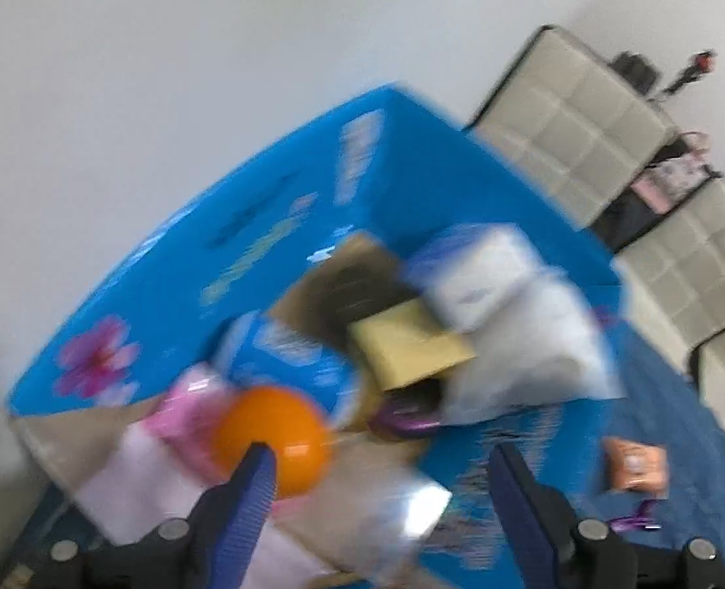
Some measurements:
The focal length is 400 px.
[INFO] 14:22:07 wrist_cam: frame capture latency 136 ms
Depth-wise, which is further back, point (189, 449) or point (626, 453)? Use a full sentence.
Looking at point (189, 449) and point (626, 453), the one further back is point (626, 453).
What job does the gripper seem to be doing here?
Picking or placing assorted items
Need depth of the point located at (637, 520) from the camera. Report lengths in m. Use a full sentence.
Relative to the camera, the point located at (637, 520) sits at a depth of 0.309 metres.
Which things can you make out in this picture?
Open box, round orange object, yellow block-like item, plastic bag, gripper fingers
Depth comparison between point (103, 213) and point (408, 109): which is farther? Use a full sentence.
Between point (103, 213) and point (408, 109), the object deeper in the scene is point (408, 109).
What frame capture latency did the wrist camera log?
The log gives a frame capture latency of 136 ms.
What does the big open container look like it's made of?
It looks like it's made of cardboard.
